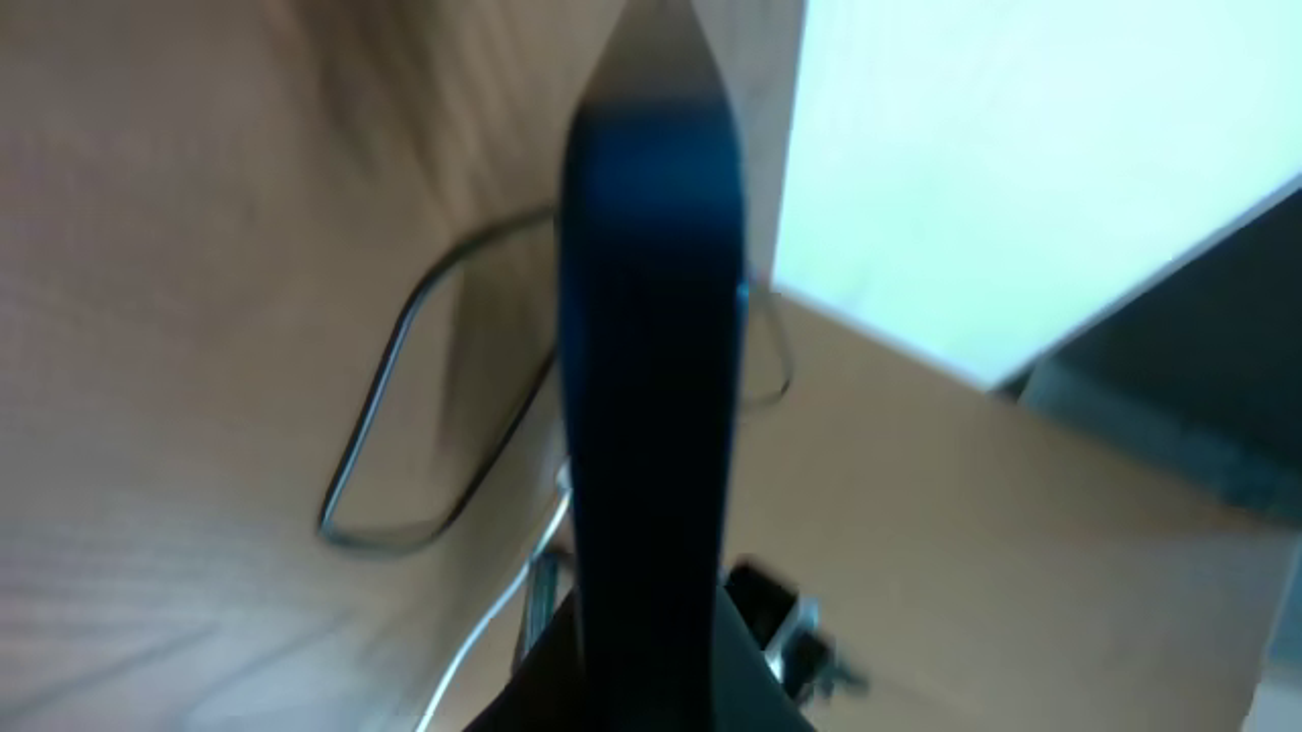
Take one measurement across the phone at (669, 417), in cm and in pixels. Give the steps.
True size ≈ 1.2 cm
Endpoints: (566, 417), (733, 417)
Apparent size = 733 − 566 = 167 px
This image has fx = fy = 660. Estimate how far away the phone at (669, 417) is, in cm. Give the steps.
Depth = focal length × true size ÷ apparent size = 660 × 1.2 ÷ 167 = 4.7 cm
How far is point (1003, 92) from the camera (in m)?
0.498
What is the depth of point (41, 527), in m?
0.178
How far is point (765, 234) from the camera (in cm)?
84.8
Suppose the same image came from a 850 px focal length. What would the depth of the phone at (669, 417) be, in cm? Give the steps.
Depth = focal length × true size ÷ apparent size = 850 × 1.2 ÷ 167 = 6.1 cm
